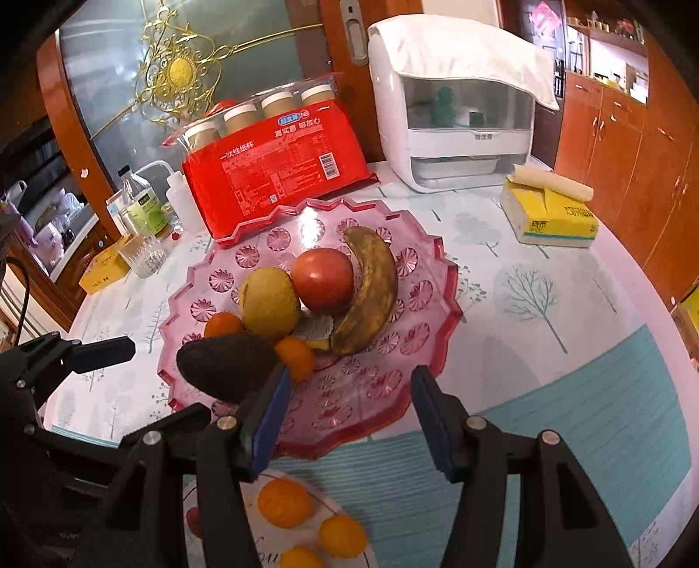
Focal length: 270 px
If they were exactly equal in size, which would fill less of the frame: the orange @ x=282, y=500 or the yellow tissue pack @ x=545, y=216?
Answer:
the yellow tissue pack
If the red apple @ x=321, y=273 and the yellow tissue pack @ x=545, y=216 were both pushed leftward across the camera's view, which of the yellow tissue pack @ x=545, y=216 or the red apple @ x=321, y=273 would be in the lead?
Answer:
the red apple
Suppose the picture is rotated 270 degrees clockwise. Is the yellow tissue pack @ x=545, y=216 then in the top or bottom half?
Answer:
top
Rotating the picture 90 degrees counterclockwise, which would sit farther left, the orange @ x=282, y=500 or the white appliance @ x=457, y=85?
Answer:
the white appliance
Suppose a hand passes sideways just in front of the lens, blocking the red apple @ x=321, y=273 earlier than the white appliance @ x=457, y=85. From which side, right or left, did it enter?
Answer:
left
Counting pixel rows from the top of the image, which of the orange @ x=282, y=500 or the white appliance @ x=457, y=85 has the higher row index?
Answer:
the orange
